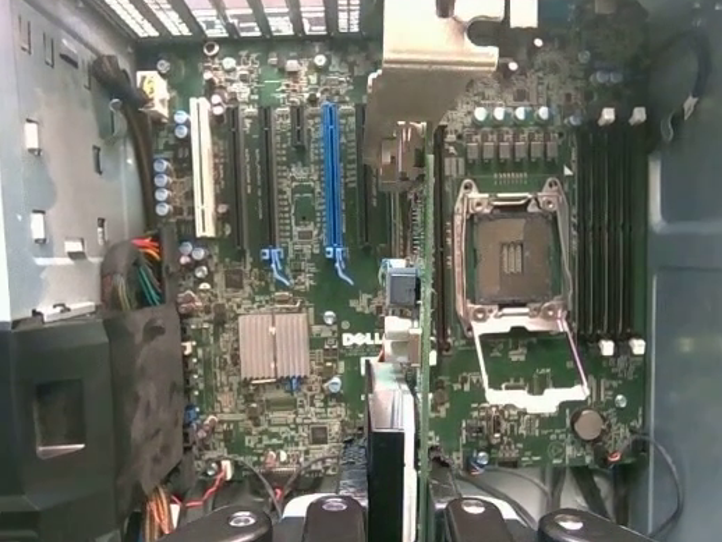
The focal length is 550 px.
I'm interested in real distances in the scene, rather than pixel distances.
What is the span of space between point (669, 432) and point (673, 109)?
200mm

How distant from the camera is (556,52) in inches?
14.07

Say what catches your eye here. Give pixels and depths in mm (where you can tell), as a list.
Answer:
- gpu (390,492)
- motherboard (283,233): 358 mm

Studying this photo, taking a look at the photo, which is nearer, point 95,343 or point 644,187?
point 95,343

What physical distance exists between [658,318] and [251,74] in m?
0.306

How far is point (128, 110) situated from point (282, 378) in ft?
0.619

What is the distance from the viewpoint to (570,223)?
1.181 feet

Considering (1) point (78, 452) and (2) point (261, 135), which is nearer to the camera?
(1) point (78, 452)

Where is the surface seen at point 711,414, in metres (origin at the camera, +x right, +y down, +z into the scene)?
(0.195, 0.080, 0.298)

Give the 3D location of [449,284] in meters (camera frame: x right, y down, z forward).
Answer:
(0.058, 0.009, 0.358)

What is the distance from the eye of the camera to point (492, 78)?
1.171ft

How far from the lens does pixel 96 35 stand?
300 mm

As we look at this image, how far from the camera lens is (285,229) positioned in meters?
0.358

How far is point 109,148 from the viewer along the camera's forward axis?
1.026ft

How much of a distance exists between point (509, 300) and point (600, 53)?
17.0cm

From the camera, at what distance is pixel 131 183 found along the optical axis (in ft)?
1.114

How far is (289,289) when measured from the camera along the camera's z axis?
1.178 ft
